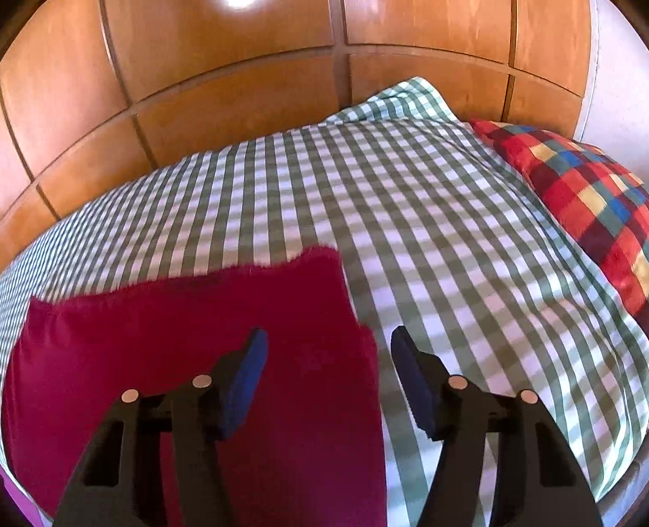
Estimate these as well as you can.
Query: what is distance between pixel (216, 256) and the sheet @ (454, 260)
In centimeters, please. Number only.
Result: 22.2
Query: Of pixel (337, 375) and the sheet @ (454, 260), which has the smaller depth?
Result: pixel (337, 375)
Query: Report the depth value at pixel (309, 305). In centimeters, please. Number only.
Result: 17.5
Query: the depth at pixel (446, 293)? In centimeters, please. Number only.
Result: 18.8
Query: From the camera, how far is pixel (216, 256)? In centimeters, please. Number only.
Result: 23.7
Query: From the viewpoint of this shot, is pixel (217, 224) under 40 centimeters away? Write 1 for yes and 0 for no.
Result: 1
